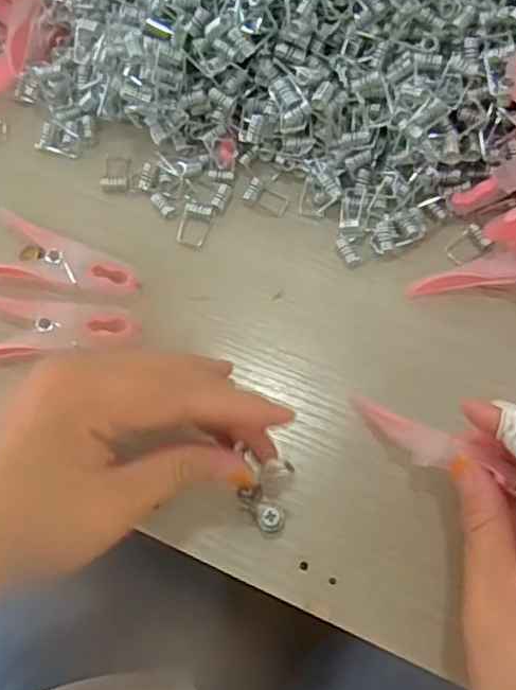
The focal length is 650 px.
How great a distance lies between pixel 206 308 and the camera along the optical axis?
12.40 inches

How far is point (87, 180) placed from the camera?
13.50 inches

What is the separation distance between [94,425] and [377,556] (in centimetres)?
13.8

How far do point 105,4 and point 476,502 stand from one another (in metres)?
0.306

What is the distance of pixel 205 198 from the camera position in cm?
33.5

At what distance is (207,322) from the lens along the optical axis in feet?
1.024

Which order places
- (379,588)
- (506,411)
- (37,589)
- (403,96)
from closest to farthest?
(506,411) → (379,588) → (403,96) → (37,589)

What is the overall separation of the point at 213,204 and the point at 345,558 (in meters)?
0.182

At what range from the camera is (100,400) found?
213 mm

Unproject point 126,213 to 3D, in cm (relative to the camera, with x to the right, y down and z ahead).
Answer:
(-6.8, -6.8, 33.5)

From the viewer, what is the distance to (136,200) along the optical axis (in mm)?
337

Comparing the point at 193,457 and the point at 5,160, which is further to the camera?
the point at 5,160

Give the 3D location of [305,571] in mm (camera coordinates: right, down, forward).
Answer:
(20, 95, 277)

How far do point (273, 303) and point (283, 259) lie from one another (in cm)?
2.5

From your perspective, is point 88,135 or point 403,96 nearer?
point 403,96

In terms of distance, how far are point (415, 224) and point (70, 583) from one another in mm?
330

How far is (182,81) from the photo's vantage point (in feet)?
1.059

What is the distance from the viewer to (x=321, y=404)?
0.991 ft

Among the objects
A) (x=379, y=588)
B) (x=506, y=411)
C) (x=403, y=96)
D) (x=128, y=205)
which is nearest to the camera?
(x=506, y=411)

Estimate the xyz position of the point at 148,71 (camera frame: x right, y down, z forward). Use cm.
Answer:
(-5.4, -13.5, 31.6)

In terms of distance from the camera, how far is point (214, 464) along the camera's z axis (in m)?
0.245

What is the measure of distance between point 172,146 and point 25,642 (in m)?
0.334

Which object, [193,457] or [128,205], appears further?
[128,205]
